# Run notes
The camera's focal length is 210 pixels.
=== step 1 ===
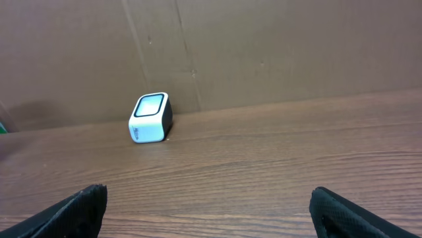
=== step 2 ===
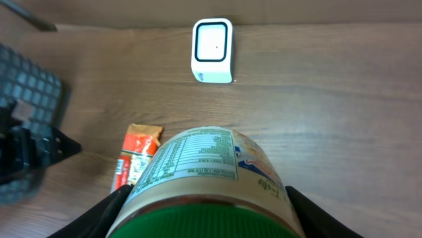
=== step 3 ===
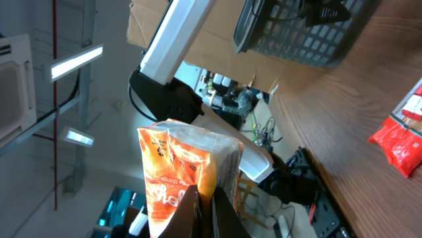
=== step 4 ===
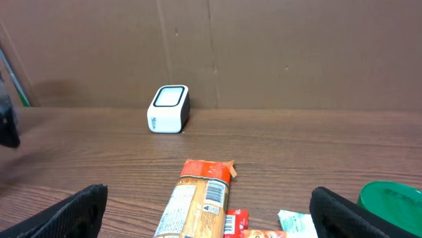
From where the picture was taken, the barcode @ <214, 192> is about 30.9cm away.
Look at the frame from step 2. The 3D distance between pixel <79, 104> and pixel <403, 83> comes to 78.3cm.
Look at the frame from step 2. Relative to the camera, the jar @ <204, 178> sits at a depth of 6.9cm.
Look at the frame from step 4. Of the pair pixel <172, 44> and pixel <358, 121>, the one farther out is pixel <172, 44>.
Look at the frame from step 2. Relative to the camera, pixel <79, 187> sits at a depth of 54.7cm.
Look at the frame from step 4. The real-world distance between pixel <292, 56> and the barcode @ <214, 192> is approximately 40.3cm.
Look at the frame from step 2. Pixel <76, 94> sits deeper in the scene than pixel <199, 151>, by 55.0cm.
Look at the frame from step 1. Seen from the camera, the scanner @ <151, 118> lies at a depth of 51.8cm.
